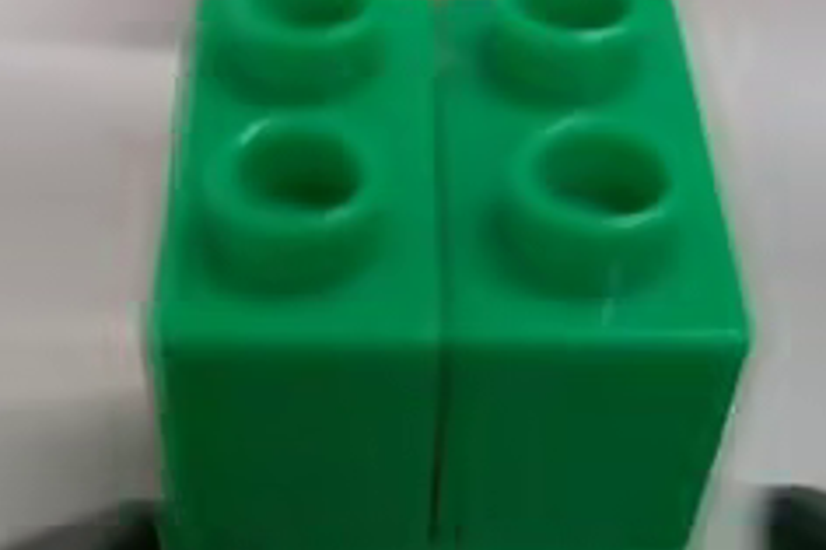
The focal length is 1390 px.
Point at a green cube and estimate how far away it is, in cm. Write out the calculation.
Position in the image: (299, 267)
Endpoints: (162, 252), (439, 252)
Size in pixels = 439 - 162 = 277 px
Actual size: about 1.6 cm
Depth = focal length * actual size / size in pixels = 1390 * 1.6 / 277 = 8.0 cm
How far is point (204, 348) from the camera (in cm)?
7.6
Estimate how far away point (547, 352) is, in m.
0.076
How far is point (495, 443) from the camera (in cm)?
8.1
